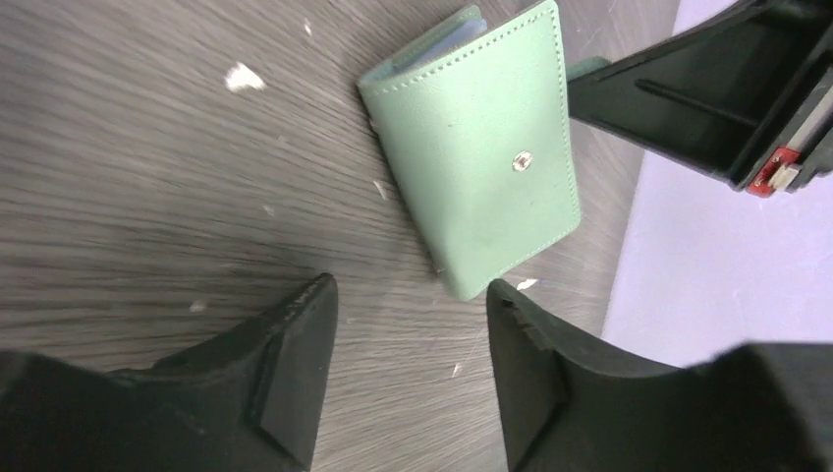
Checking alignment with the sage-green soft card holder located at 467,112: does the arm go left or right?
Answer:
Right
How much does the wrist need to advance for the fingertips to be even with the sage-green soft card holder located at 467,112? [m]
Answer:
~0.05 m
